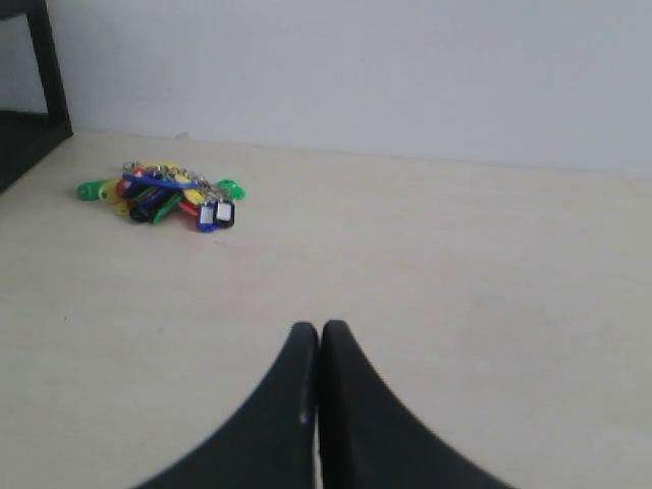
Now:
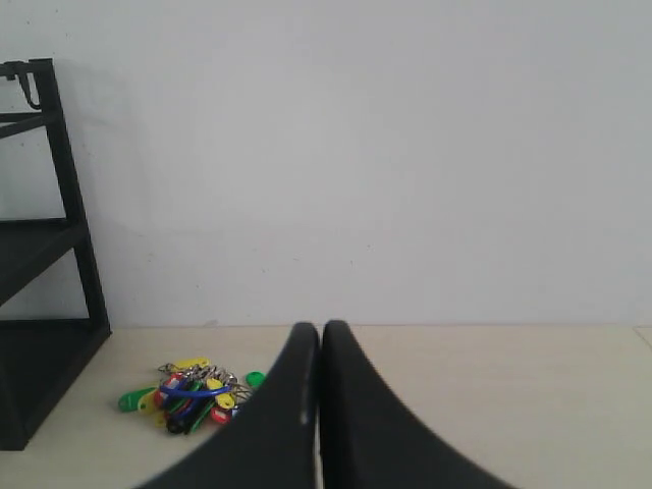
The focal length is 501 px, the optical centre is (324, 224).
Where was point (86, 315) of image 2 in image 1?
[44, 109]
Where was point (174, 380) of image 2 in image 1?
[139, 173]
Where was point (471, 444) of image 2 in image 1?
[446, 254]
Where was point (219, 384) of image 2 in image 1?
[188, 180]
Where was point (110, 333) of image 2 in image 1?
[71, 134]
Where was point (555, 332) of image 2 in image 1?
[543, 175]
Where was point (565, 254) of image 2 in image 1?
[571, 90]
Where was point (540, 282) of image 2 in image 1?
[538, 120]
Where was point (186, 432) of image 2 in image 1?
[151, 221]
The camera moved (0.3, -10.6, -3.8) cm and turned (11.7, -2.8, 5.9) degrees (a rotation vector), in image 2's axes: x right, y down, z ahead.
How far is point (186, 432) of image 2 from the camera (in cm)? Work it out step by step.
In image 1: (151, 221)
Lens distortion: small
Corrected for the turn = (151, 221) rotated by (-11.7, 2.8, -5.9) degrees = (180, 341)
Disparity in y = 341 - 432 = -91 px
Pixels from centre = 341 - 224 = 117 px
Depth = (focal length * move down - pixels from centre * move ahead) / disparity = (501 * (-10.6) - 117 * (-3.8)) / (-91) = (-5310.6 - (-444.6)) / (-91) = -4866 / (-91) = 53.5 cm
